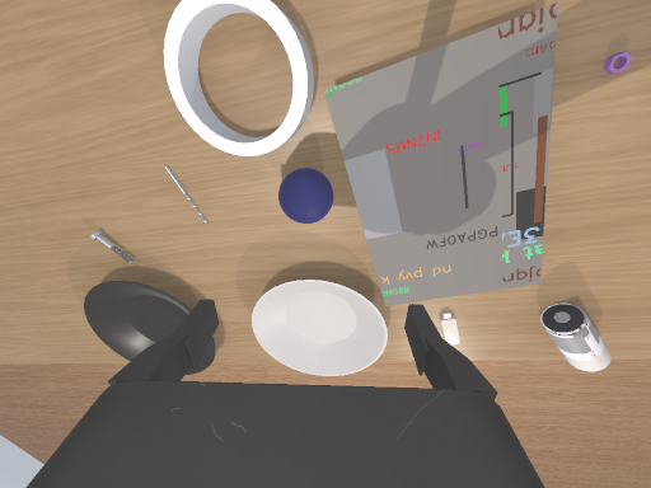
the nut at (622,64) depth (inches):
6.4
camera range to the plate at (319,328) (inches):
12.2
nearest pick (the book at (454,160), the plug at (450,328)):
book
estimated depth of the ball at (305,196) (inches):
7.5
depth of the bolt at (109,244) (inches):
11.1
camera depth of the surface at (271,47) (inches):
7.2
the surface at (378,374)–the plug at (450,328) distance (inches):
63.0
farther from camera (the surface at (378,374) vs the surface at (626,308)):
surface at (378,374)
